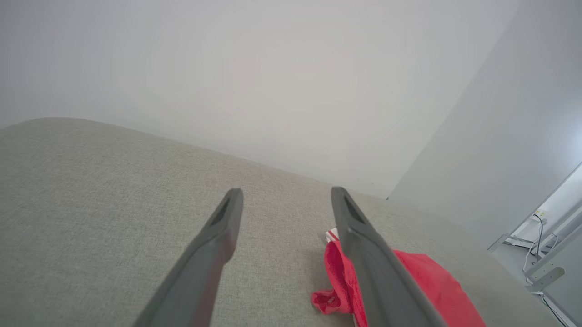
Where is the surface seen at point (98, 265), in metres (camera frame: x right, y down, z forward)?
(-0.167, 0.095, 0.187)

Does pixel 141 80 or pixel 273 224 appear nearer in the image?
pixel 273 224

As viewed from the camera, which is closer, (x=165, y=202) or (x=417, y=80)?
(x=165, y=202)

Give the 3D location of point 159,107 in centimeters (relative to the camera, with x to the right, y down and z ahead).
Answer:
(-32.4, -12.2, 55.1)

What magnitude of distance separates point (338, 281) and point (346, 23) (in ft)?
1.817

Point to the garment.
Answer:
(423, 281)

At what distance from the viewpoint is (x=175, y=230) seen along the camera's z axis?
9.45 inches

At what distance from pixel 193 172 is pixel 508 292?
55.0 centimetres

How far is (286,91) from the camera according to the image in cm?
59.2

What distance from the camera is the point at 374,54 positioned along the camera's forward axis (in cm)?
58.3

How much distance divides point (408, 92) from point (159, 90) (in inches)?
26.64

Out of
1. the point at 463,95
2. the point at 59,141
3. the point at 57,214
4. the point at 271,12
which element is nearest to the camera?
the point at 57,214

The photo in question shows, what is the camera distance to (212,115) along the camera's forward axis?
0.587 metres

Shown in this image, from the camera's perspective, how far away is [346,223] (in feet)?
0.247

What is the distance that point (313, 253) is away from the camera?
0.899 ft

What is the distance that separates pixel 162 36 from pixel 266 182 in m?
0.406

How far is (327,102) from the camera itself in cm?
62.7

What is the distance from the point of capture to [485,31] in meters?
0.596
